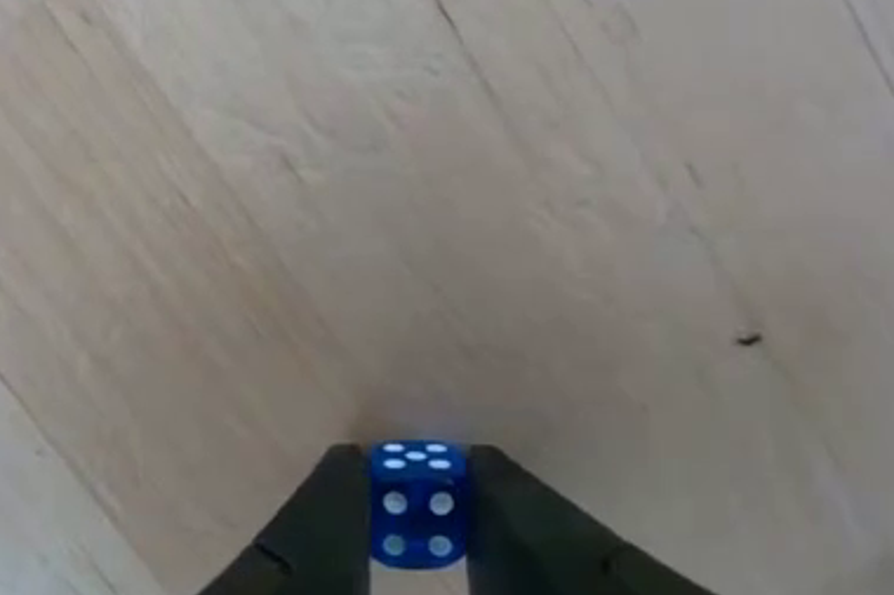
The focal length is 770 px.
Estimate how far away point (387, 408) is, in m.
0.108
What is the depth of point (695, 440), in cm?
10.4
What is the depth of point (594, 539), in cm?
7.6
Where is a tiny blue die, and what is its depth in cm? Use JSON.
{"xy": [417, 504], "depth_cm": 9.8}
